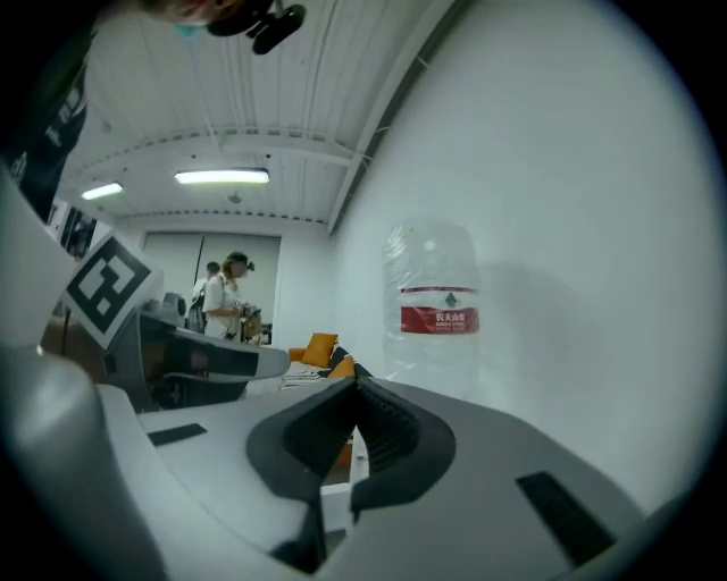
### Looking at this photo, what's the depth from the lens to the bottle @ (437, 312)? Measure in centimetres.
33.8 centimetres.

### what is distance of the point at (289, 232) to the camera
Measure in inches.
121.6 inches.

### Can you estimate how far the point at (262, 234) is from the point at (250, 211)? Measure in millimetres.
502 millimetres.

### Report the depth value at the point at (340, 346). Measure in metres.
2.136 metres.

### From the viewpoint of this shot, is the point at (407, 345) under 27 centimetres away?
No.

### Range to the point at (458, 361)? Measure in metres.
0.329 metres.

